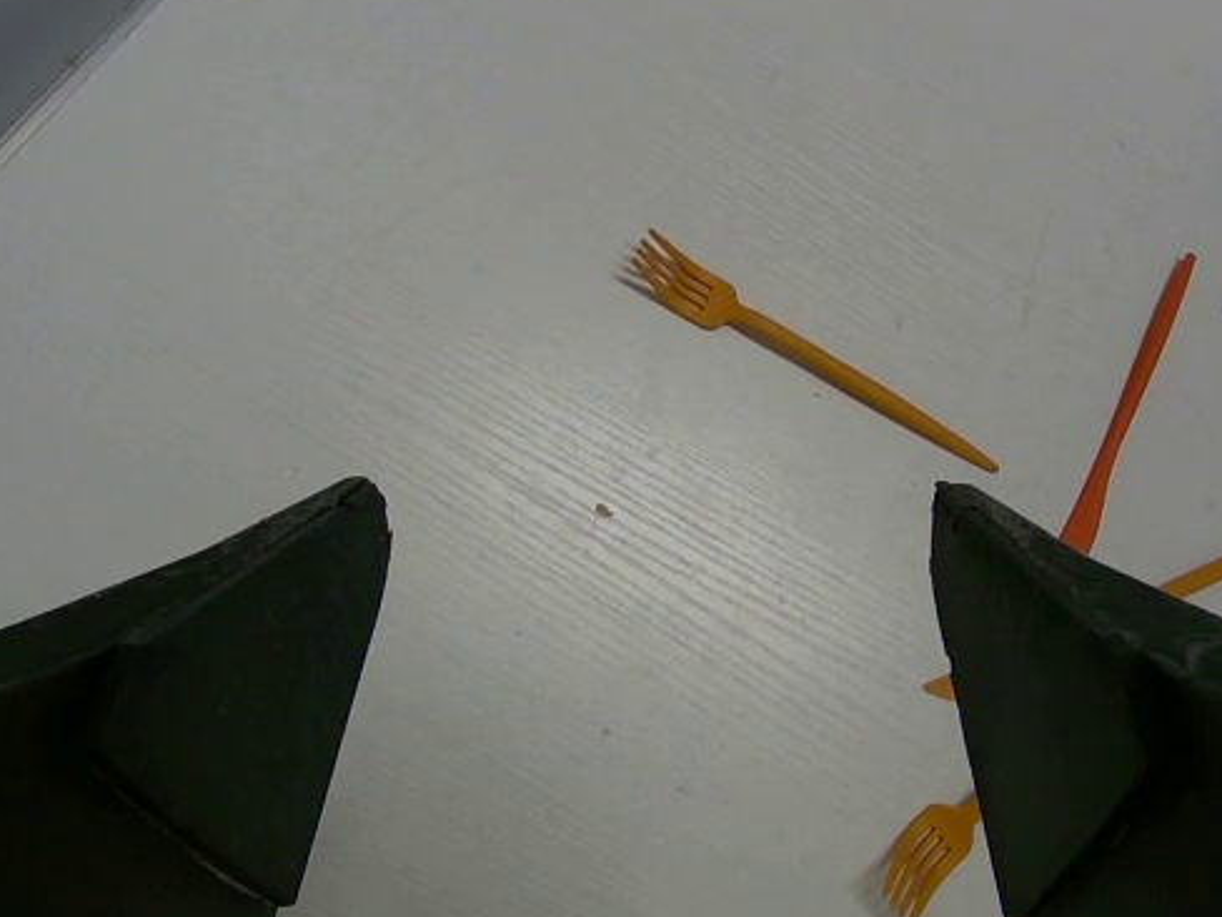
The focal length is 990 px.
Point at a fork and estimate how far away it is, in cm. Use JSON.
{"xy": [935, 845], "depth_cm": 36.7}
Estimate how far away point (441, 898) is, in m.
0.33
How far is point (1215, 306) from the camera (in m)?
0.47
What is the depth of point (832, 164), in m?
0.44
